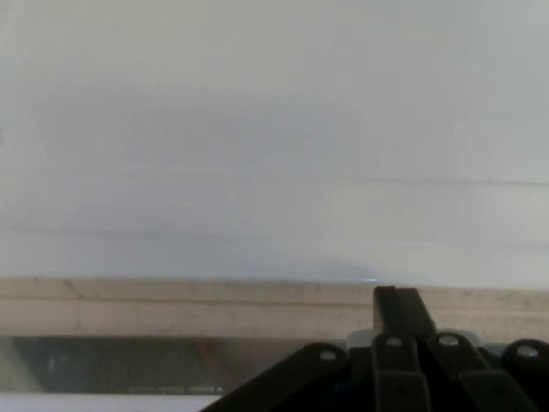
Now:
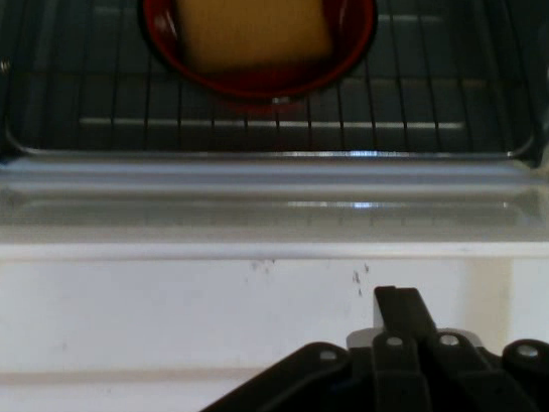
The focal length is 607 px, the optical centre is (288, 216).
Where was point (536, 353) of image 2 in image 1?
on the gripper
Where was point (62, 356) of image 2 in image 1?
out of view
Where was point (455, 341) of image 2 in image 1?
on the gripper
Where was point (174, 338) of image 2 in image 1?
out of view
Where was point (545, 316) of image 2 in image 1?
out of view
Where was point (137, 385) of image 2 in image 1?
out of view
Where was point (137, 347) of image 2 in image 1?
out of view
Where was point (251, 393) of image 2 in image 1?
on the gripper
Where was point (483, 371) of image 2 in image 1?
on the gripper
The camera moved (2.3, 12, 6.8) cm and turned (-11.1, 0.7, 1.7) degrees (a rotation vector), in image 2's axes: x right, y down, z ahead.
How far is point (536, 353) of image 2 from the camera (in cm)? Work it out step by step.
Match in image 1: it moves with the camera, so can't triangulate
Depth by eye: about 13.2 cm
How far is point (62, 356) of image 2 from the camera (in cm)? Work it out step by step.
Match in image 1: out of view, so can't triangulate
Depth by eye: about 40.6 cm
